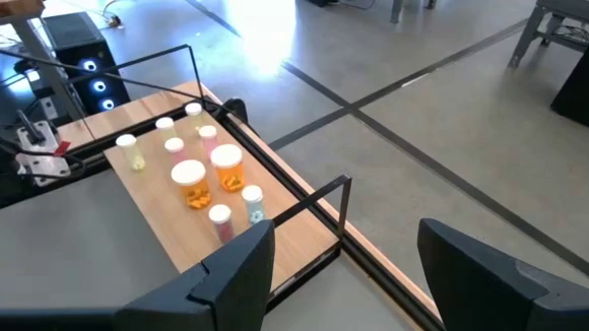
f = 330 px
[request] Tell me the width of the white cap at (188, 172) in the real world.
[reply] 2 inches
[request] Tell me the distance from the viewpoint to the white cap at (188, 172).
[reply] 18 inches
